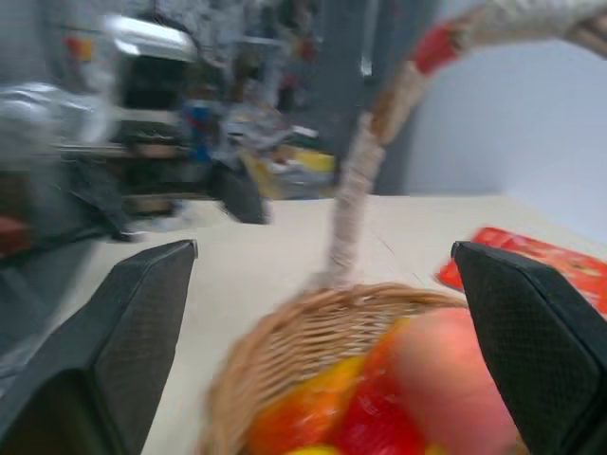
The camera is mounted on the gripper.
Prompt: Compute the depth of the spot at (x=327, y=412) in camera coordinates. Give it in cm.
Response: approximately 21.1 centimetres

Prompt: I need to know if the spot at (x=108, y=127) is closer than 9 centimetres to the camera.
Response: no

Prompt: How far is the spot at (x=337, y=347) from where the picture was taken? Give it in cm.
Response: approximately 24.8 centimetres

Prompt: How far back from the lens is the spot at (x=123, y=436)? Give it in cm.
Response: approximately 6.0 centimetres

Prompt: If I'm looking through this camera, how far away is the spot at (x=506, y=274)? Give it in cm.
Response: approximately 7.7 centimetres

